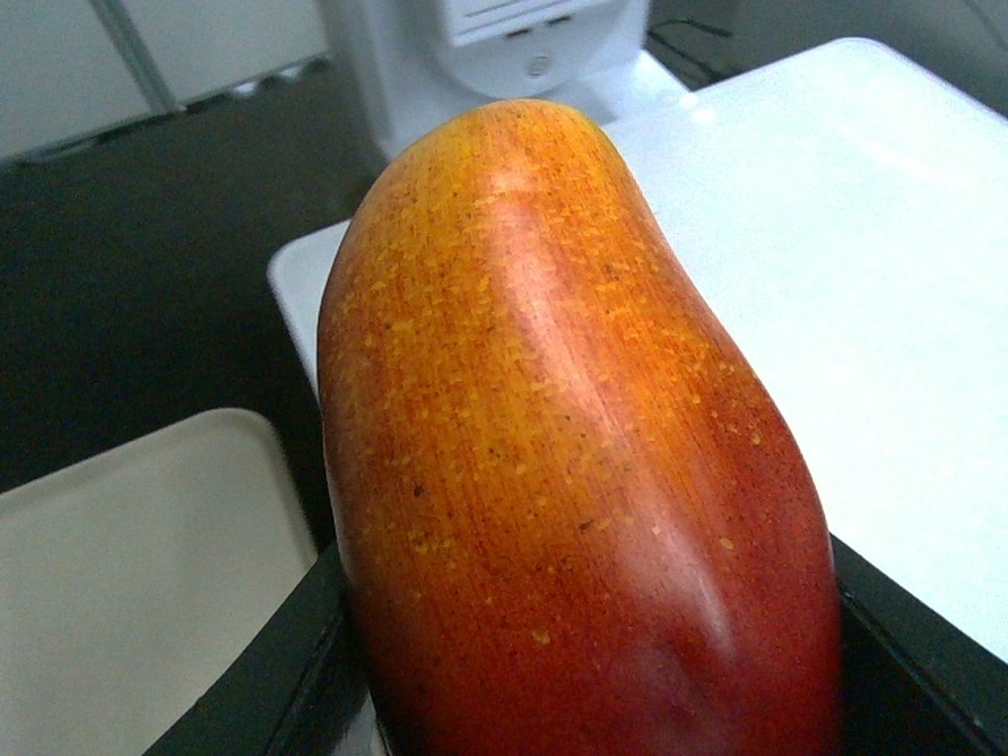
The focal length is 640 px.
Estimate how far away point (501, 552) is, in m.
0.061
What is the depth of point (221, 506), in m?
0.307
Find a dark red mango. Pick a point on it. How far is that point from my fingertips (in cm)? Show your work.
Where the fingertips would meet: at (575, 535), depth ≈ 10.0 cm
Dark red mango: at (569, 455), depth ≈ 6.3 cm
Ahead = object depth - fingertip depth = 6.3 - 10.0 = -3.7 cm
Right of the fingertips ≈ -0.4 cm
Down from the fingertips ≈ -1.6 cm
Total distance = √(ahead² + right² + down²) = √((-3.7)² + (-0.4)² + (-1.6)²) = 4.1 cm
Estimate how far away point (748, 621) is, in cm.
6.2
